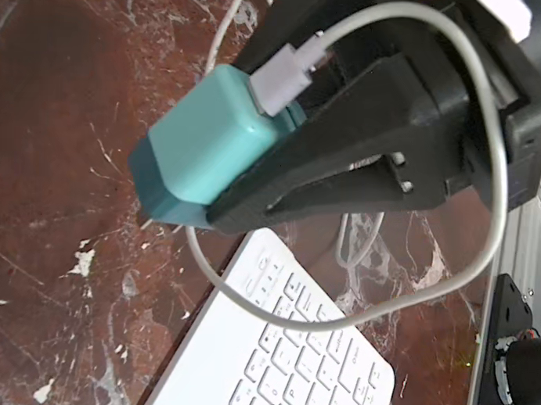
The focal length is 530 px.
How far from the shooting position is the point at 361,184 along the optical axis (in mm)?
177

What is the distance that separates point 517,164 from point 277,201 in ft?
0.26

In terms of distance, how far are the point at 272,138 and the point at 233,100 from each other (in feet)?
0.05

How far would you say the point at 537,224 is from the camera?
2.107ft

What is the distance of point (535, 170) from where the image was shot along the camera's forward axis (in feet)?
0.48

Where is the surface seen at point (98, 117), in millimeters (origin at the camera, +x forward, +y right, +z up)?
(275, -78, 39)

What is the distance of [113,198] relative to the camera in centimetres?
27.0

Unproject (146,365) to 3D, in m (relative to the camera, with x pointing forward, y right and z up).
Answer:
(0.262, -0.052, -0.068)

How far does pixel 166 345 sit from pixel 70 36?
14.5cm

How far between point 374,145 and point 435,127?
17mm

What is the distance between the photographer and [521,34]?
13.1 centimetres

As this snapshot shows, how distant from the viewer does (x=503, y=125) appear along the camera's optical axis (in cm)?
12.8

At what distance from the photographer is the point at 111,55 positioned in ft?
0.94

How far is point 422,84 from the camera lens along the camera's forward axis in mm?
132

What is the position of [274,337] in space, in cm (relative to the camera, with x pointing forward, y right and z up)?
(30.6, 0.6, -7.0)

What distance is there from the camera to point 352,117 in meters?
0.14

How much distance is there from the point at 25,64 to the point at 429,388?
33.2 centimetres
